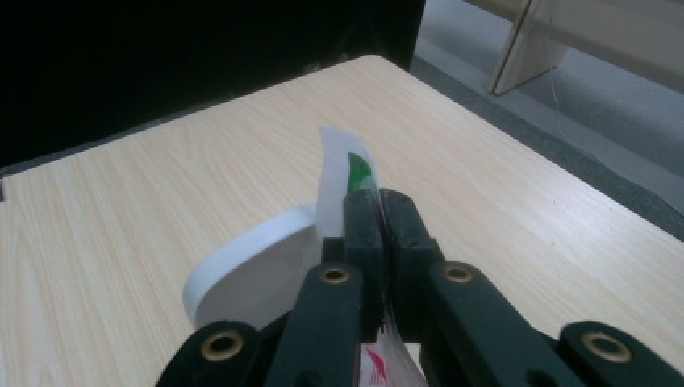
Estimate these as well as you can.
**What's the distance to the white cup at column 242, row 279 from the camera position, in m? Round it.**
0.13m

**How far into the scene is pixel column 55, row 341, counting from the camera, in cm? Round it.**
27cm

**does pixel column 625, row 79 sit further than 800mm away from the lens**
yes

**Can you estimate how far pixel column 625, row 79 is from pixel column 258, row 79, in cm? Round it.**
187cm

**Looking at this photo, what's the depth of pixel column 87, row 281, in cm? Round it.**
30cm

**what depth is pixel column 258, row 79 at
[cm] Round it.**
102cm

